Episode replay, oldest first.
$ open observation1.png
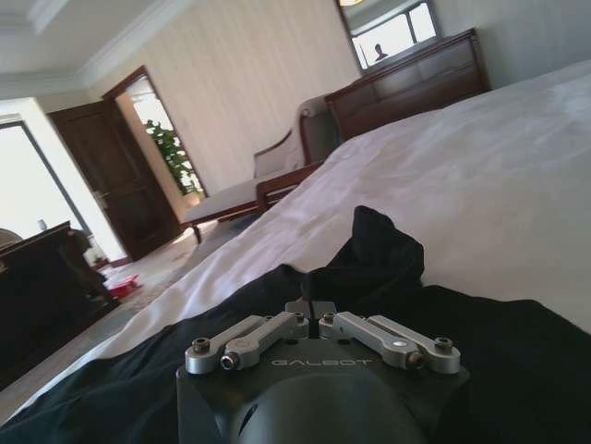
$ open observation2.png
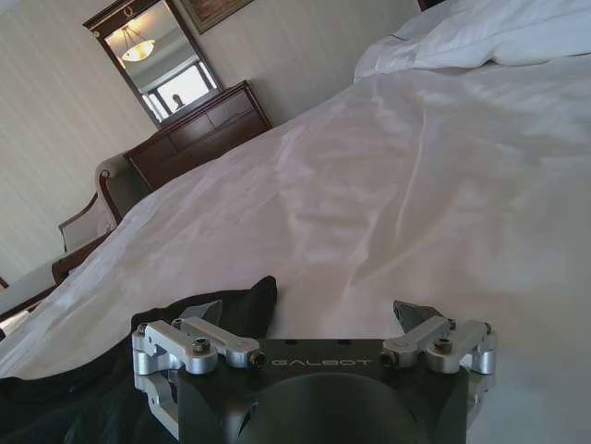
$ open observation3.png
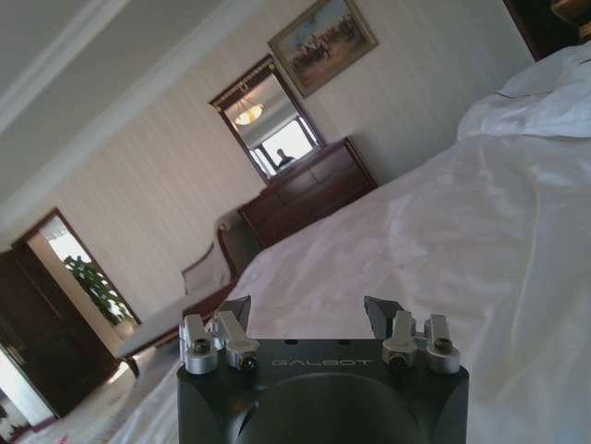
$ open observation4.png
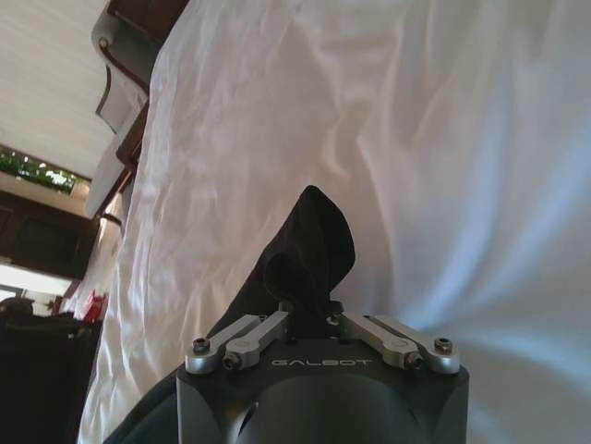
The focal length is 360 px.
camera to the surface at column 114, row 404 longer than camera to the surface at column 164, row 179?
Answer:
no
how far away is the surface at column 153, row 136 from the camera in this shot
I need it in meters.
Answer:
The camera is 0.97 m from the surface at column 153, row 136.
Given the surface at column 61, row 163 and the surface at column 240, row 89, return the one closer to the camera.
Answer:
Pretty sure it's the surface at column 240, row 89.
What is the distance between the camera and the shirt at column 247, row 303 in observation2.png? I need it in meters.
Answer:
The shirt at column 247, row 303 in observation2.png sits about 0.32 m away.
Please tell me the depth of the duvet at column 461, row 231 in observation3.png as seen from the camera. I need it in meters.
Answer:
0.60 m, roughly.
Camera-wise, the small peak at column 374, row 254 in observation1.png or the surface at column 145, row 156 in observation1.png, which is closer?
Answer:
It looks like the small peak at column 374, row 254 in observation1.png is nearer.
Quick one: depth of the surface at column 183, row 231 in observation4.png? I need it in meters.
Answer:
0.54 m, roughly.
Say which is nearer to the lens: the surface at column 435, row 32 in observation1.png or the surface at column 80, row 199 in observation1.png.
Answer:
The surface at column 435, row 32 in observation1.png, I think.
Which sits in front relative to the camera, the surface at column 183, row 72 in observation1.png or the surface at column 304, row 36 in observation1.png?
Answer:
The surface at column 304, row 36 in observation1.png is closer.
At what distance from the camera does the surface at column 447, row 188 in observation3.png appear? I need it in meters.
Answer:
I'd estimate 0.82 m.
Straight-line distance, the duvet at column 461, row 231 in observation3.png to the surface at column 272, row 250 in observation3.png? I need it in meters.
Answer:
Just about 1.04 m.
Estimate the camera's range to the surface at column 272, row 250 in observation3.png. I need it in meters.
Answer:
The depth is 1.57 m.
